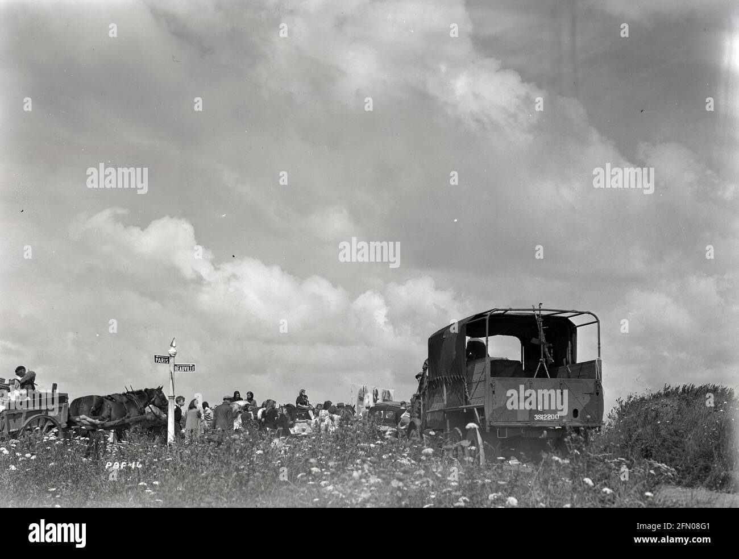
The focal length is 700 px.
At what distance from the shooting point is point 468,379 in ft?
43.7

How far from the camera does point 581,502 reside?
7.32 metres

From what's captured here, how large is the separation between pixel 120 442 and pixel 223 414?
2225 millimetres

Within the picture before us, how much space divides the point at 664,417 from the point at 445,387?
4356 mm

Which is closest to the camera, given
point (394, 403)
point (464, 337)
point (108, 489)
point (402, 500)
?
point (402, 500)

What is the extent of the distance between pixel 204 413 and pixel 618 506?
14517 mm

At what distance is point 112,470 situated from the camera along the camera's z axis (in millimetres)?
9875

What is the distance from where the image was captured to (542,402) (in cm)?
1231

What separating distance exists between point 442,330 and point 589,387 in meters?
3.47

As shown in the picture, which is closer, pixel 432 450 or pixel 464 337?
pixel 432 450

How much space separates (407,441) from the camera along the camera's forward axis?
10320 mm

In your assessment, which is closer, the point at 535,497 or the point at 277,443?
the point at 535,497

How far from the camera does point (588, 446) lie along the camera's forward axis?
33.4 feet

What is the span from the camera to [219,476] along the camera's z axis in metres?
8.65

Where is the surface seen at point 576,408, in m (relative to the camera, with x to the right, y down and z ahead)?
(3.68, 2.29, 12.39)

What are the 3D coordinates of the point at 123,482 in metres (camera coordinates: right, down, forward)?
(-3.25, 2.68, 9.21)

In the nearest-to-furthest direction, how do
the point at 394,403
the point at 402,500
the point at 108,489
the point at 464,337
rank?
the point at 402,500, the point at 108,489, the point at 464,337, the point at 394,403

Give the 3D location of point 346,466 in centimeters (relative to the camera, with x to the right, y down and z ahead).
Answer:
(-30, 239, 893)

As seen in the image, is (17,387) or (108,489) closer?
(108,489)

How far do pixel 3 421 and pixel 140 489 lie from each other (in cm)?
611

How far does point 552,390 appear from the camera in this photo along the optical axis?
12297 millimetres
